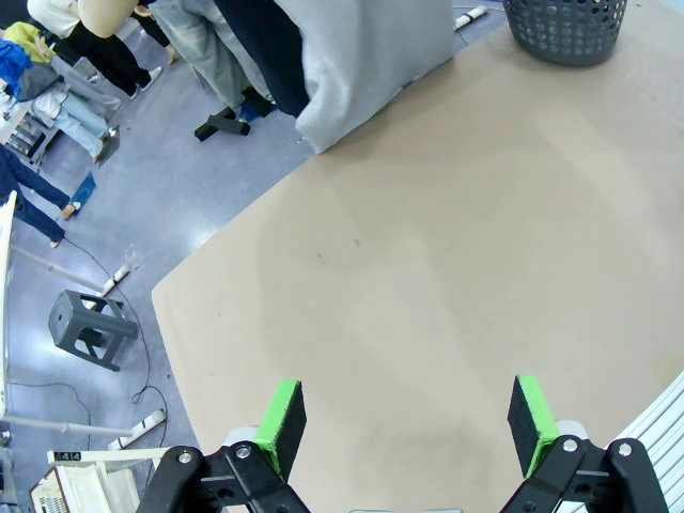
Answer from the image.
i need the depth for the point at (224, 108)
2.25 m
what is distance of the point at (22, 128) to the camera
3.28 m
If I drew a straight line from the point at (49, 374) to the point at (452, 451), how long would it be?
2.94 m
